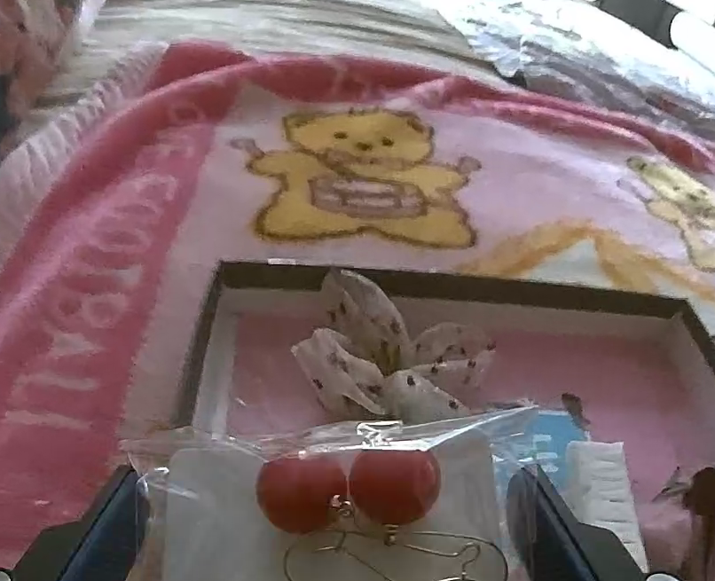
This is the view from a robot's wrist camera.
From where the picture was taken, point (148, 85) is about 47.1cm away.
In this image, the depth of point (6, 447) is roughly 21.6cm.
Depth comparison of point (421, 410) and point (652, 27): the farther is point (652, 27).
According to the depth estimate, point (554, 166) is 50.3cm from the camera.
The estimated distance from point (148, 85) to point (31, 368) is 32.5cm.
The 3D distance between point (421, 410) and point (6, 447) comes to 20.0cm.
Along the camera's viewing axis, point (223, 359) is 27.0cm out.
